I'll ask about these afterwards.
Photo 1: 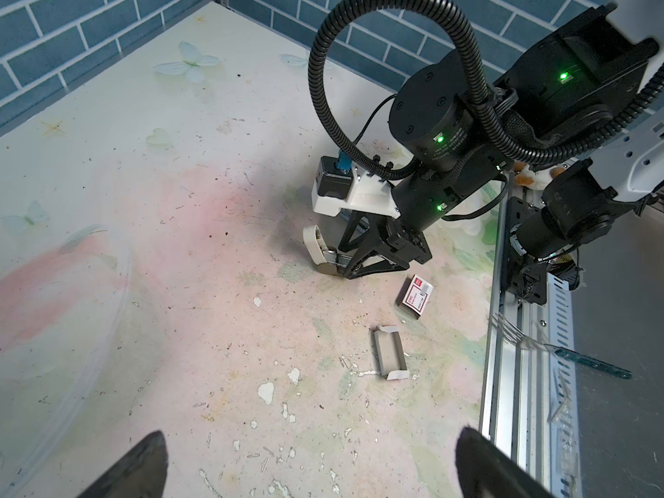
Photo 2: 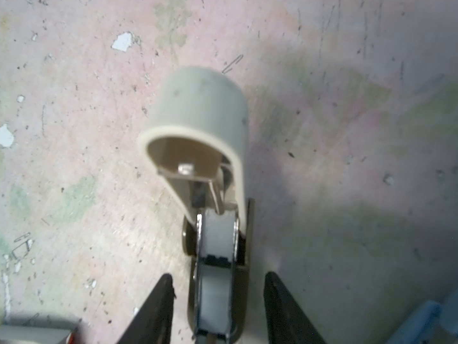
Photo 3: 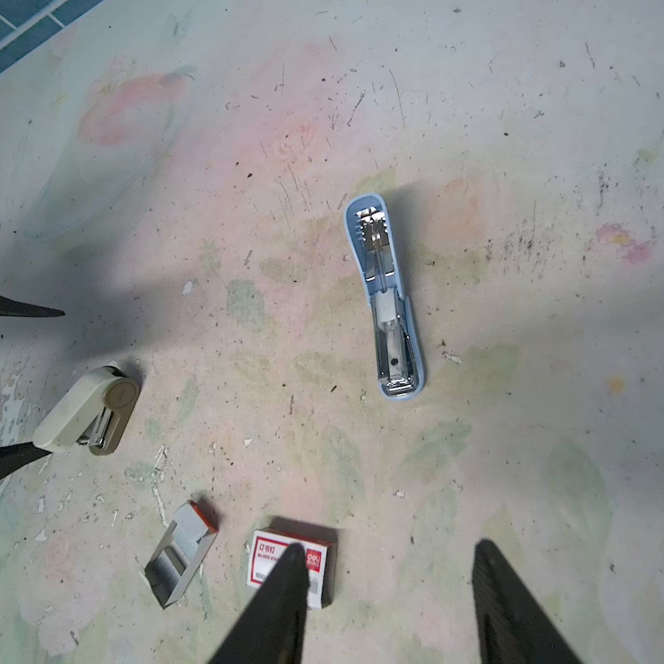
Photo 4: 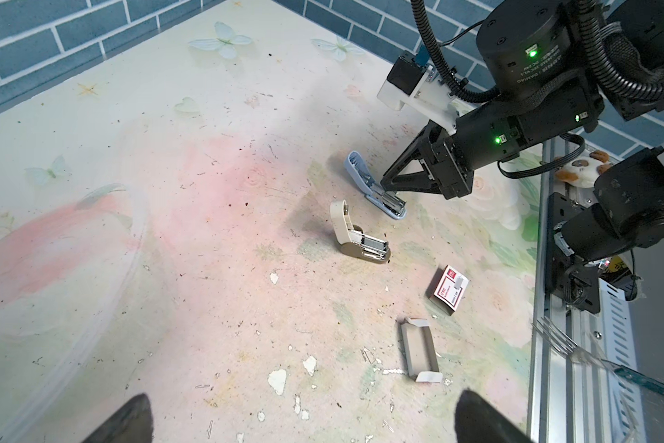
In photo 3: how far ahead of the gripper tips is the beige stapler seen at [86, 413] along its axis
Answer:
About 168 mm along the axis.
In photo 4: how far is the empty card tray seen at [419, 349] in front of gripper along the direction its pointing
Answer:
184 mm more.
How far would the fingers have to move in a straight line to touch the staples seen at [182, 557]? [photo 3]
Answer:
Looks like 227 mm.
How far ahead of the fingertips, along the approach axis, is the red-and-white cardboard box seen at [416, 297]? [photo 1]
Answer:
That'd be 281 mm.
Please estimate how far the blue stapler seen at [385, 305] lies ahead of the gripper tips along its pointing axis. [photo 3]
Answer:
It's 145 mm.
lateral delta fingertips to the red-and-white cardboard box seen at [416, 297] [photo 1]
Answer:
Should be 149 mm to the right.
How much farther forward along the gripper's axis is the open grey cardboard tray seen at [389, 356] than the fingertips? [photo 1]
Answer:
221 mm forward.
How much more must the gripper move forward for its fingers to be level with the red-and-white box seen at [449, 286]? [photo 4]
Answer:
245 mm along the approach axis.
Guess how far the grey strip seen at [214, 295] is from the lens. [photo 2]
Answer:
Depth: 89 mm.
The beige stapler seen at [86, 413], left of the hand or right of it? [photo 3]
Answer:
Left, I think.
